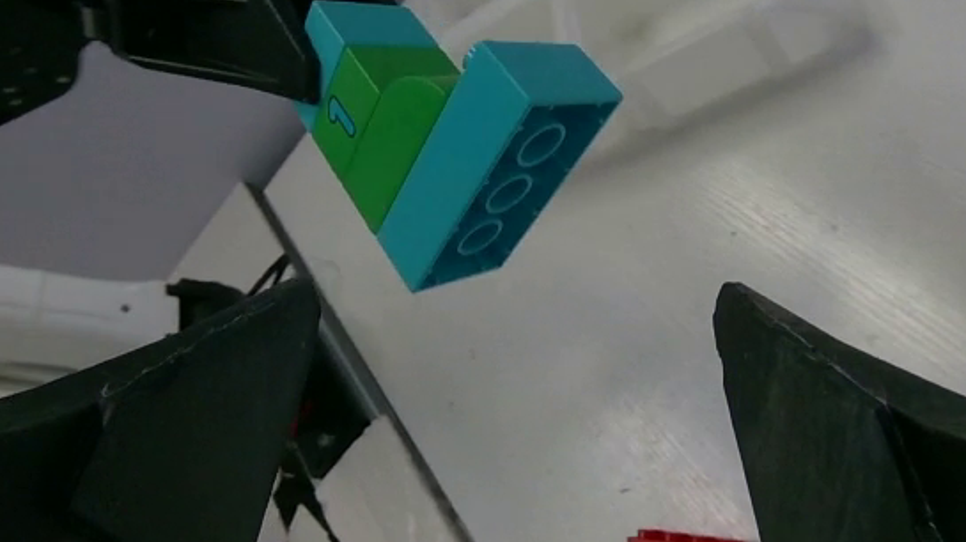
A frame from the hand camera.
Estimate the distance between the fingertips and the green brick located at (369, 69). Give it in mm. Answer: 69
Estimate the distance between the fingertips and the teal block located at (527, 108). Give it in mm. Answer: 40
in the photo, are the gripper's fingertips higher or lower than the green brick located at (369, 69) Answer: lower
